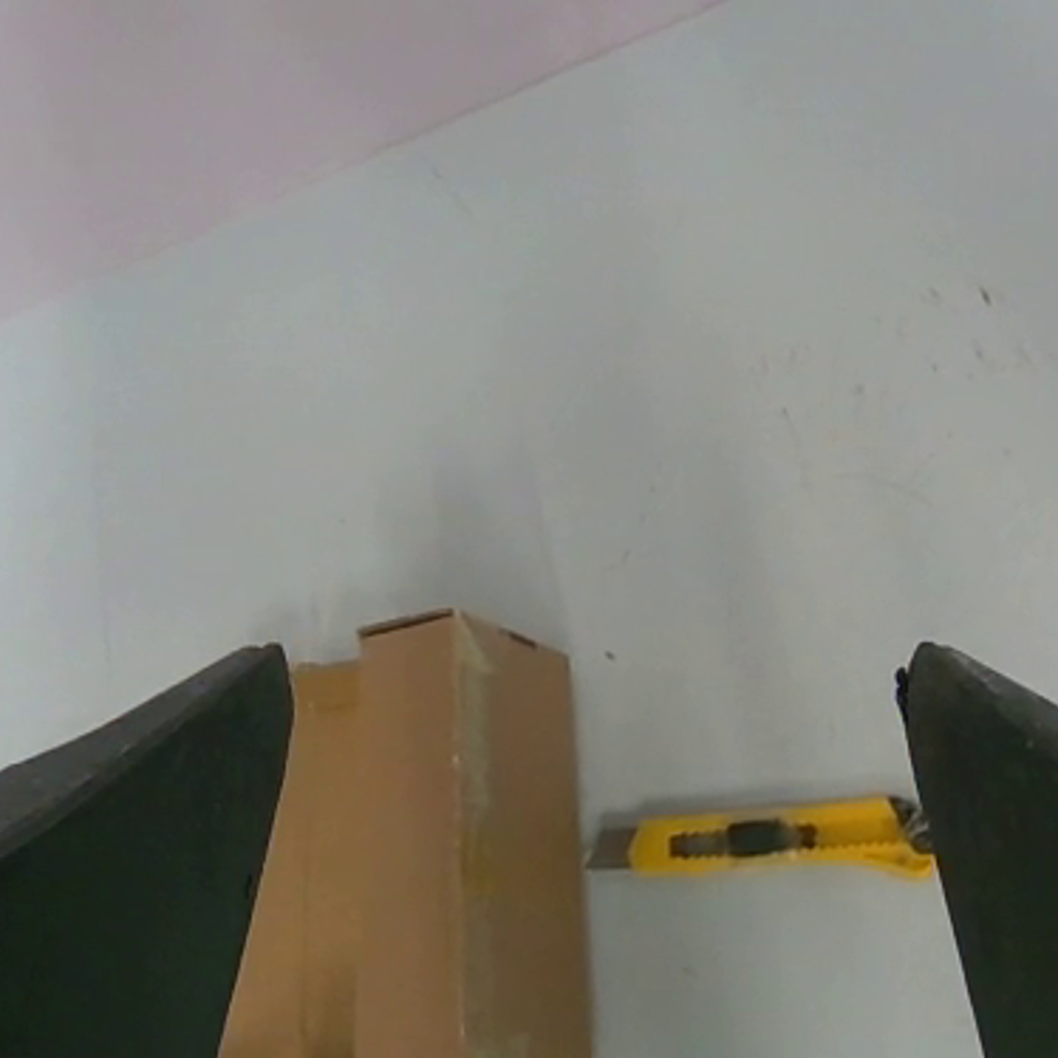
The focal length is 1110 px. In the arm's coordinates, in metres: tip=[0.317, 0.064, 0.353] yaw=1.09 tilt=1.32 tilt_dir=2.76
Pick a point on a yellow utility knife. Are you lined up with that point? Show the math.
Yellow utility knife: pixel (878, 833)
Going straight down, the gripper lands at: (902, 903)
Offset right in the picture ~ -0.006 m
Offset up in the picture ~ 0.027 m
Picture right, in the arm's axes = (cos(yaw), sin(yaw)) = (cos(1.09), sin(1.09)) = (0.462, 0.887)
Picture up, in the arm's axes = (-sin(yaw), cos(yaw)) = (-0.887, 0.462)
Move = offset right * picture right + offset up * picture up = -0.006 * (0.462, 0.887) + 0.027 * (-0.887, 0.462) = (-0.027, 0.007) m
New position = tip + move = (0.317, 0.064) + (-0.027, 0.007) = (0.290, 0.071) m
Length of the move = sqrt((-0.027)**2 + 0.007**2) = 0.028 m
Lined up (within 0.02 m)? 0.028 >= 0.02, so no
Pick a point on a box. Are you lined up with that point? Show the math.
Box: pixel (417, 968)
Going straight down, the gripper lands at: (902, 903)
Offset right in the picture ~ -0.162 m
Offset up in the picture ~ -0.026 m
Picture right, in the arm's axes = (cos(yaw), sin(yaw)) = (cos(1.09), sin(1.09)) = (0.462, 0.887)
Picture up, in the arm's axes = (-sin(yaw), cos(yaw)) = (-0.887, 0.462)
Move = offset right * picture right + offset up * picture up = -0.162 * (0.462, 0.887) + (-0.026) * (-0.887, 0.462) = (-0.052, -0.156) m
New position = tip + move = (0.317, 0.064) + (-0.052, -0.156) = (0.265, -0.092) m
Length of the move = sqrt((-0.052)**2 + (-0.156)**2) = 0.164 m
Lined up (within 0.02 m)? 0.164 >= 0.02, so no
